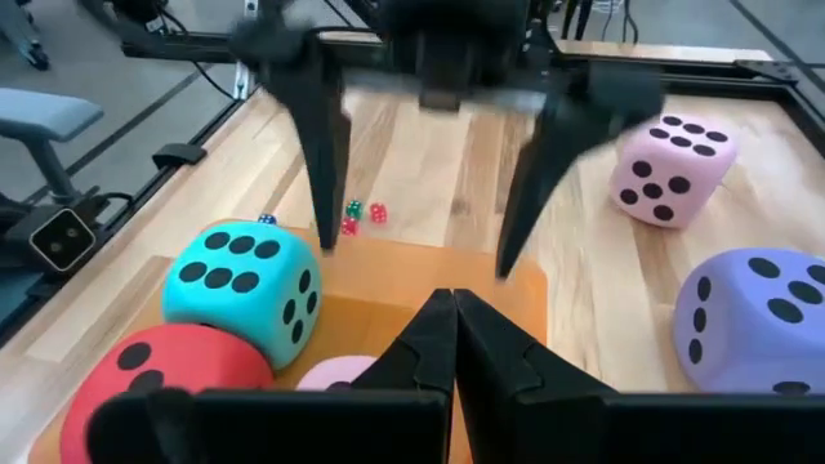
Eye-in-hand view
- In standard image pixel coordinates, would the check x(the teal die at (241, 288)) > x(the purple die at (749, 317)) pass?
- No.
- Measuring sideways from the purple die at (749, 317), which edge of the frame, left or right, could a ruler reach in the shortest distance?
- Right.
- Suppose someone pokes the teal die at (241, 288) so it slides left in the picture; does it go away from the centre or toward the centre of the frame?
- Away from the centre.
